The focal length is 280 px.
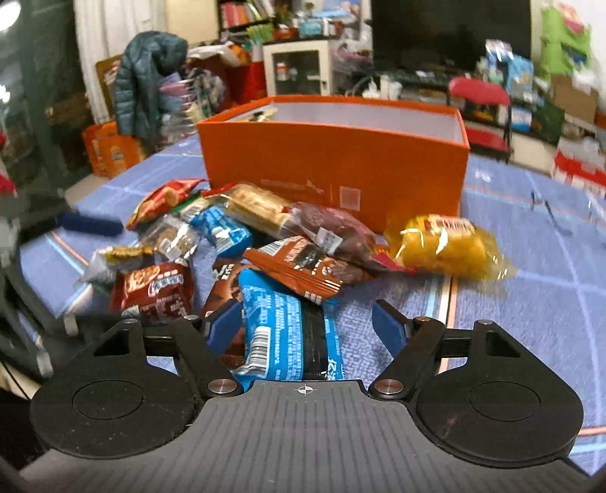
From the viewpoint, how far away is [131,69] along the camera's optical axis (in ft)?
3.435

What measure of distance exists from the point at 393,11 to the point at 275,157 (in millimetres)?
1742

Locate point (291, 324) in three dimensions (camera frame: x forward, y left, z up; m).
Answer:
(0.155, 0.010, -0.049)

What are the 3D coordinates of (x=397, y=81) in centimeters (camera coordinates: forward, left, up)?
(138.0, -50.4, 88.7)

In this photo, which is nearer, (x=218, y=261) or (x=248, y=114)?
(x=218, y=261)

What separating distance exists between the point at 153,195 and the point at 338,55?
1.582m

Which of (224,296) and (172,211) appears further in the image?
(172,211)

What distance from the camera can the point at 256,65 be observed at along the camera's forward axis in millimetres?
1630

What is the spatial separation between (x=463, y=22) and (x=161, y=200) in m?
1.807

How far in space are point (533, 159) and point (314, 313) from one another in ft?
5.100

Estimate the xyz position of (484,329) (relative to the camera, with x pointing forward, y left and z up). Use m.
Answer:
(0.074, -0.056, -0.029)

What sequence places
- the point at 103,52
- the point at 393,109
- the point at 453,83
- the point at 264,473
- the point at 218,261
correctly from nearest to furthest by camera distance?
the point at 264,473, the point at 218,261, the point at 393,109, the point at 453,83, the point at 103,52

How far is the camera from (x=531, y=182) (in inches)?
14.37

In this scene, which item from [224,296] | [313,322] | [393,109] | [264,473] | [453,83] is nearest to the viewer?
[264,473]

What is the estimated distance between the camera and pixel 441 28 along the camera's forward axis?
1.194 m

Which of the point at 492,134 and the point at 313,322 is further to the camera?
the point at 492,134

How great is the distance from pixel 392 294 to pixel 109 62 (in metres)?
2.336

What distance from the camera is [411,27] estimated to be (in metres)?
1.285

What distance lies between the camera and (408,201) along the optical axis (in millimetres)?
240

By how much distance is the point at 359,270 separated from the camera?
208 mm

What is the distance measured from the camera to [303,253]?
18.6 cm

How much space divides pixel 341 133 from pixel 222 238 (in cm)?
14.0

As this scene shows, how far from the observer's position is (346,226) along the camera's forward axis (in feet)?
0.675
